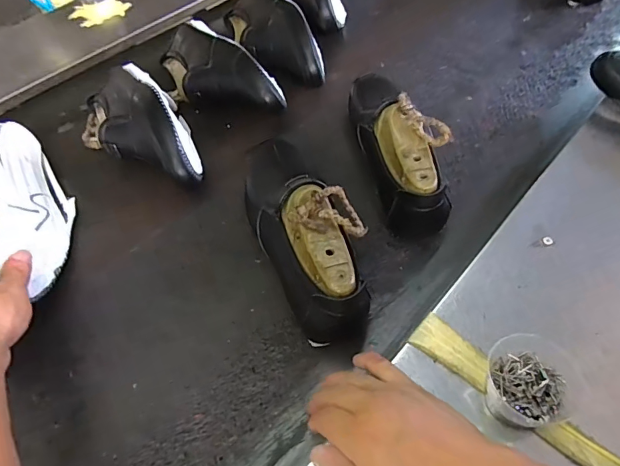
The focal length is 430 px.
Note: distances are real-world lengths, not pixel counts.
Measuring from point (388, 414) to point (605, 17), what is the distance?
0.814m

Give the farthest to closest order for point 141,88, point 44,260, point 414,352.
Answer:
point 141,88, point 44,260, point 414,352

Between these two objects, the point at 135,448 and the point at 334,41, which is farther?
the point at 334,41

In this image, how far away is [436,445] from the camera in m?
0.272

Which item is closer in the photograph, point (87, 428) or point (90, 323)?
point (87, 428)

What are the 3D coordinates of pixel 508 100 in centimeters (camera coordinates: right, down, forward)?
(28.8, -19.2, 62.5)

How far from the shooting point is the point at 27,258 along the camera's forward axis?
430 millimetres

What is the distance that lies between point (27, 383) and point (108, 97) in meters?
0.391

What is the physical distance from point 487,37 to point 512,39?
0.040 meters

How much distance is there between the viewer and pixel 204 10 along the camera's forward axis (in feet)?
2.787

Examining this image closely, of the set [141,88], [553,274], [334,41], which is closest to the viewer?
[553,274]

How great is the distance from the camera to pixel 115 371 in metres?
0.415

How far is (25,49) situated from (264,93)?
19.57 inches

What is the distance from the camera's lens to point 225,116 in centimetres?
64.2

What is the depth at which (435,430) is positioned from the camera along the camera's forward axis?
0.920 ft

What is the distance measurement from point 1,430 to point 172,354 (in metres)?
0.156

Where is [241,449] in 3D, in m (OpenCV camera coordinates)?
(-0.058, 0.185, 0.363)

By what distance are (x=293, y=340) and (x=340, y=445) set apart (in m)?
0.136

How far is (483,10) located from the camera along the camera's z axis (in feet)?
2.576

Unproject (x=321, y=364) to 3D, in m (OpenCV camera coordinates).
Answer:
(0.011, 0.124, 0.402)

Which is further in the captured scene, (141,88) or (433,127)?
(141,88)

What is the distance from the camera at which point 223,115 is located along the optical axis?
0.643 metres

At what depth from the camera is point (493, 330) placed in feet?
1.232
